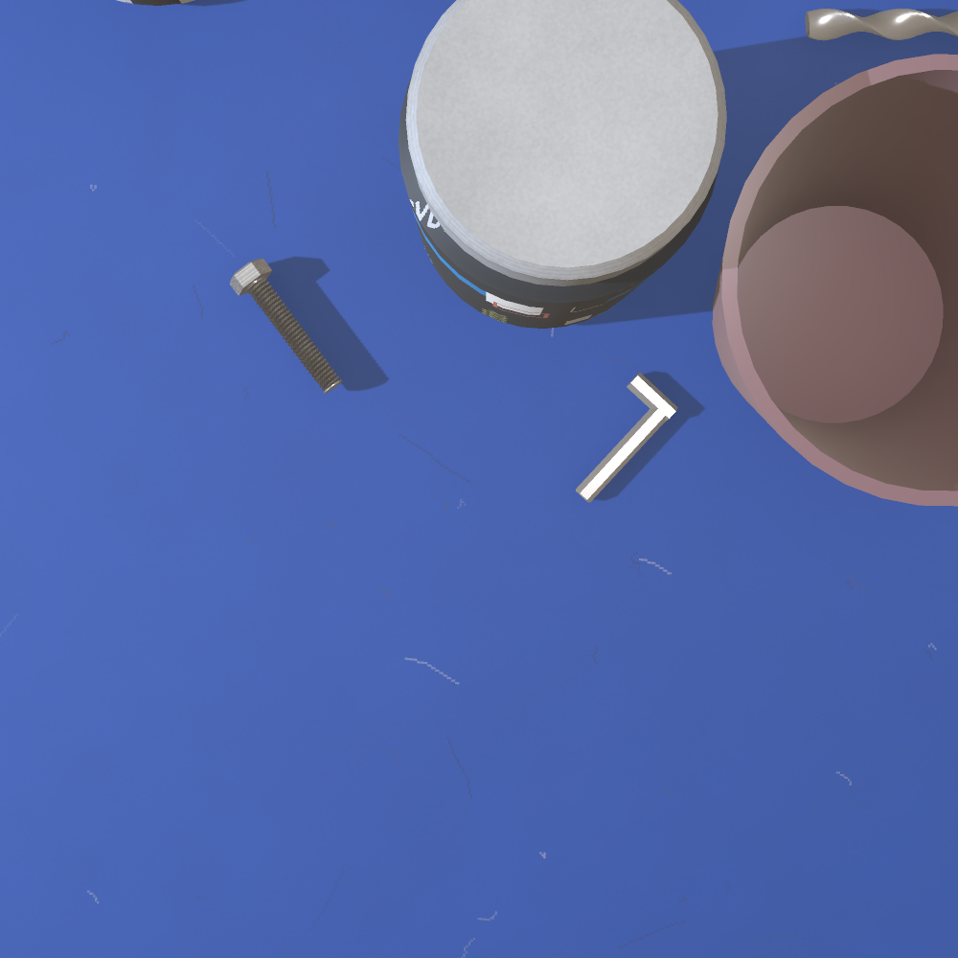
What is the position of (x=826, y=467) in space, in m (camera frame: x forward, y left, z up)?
(0.243, -0.068, 0.002)

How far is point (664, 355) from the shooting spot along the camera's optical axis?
322 millimetres

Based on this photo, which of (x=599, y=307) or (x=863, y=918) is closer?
(x=599, y=307)

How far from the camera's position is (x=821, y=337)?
317 millimetres

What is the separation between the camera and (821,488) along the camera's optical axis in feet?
1.060

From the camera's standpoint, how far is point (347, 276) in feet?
1.052

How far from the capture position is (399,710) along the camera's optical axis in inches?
12.84

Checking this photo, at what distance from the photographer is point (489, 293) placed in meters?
0.260

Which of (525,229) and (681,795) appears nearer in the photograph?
(525,229)

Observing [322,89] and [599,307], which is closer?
[599,307]

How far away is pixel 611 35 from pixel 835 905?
0.230 m

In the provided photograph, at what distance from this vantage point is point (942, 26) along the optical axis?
1.019 feet

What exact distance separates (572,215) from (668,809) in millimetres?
172

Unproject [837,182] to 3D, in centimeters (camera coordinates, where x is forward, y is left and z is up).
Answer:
(29.8, -8.6, 7.1)

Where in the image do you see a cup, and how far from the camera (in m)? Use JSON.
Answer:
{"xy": [855, 283], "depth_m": 0.317}

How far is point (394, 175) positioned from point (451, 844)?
0.175m

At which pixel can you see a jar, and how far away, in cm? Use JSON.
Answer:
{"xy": [559, 150], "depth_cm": 22.5}

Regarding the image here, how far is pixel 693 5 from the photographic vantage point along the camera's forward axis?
12.49 inches
